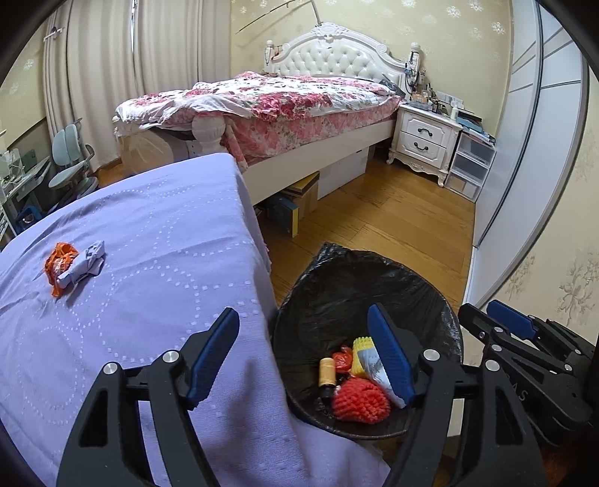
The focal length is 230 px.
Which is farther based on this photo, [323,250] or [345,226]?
[345,226]

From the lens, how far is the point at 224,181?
273 mm

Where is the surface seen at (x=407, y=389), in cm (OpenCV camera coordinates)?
(3.6, 4.6, 6.1)

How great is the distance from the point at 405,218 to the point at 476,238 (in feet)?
1.567

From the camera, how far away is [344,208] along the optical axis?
126.4 centimetres

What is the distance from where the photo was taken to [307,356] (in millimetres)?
306

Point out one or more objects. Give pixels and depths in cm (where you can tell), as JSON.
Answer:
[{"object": "lilac cloth", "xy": [150, 232], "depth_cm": 20.7}, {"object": "orange wrapper", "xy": [60, 264]}, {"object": "crumpled pale paper", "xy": [84, 264]}]

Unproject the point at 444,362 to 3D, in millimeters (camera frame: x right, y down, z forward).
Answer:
(52, 40, 65)

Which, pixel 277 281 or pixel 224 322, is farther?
pixel 277 281

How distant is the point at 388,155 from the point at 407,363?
2118mm

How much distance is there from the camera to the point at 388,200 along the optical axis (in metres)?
1.357

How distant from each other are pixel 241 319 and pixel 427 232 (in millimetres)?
1280

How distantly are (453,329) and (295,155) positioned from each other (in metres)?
0.830

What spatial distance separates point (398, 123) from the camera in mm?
1511

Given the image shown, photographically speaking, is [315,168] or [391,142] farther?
[391,142]

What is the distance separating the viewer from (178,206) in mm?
238

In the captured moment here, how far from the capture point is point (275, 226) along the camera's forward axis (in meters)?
1.112

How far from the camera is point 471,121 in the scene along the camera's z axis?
1257mm
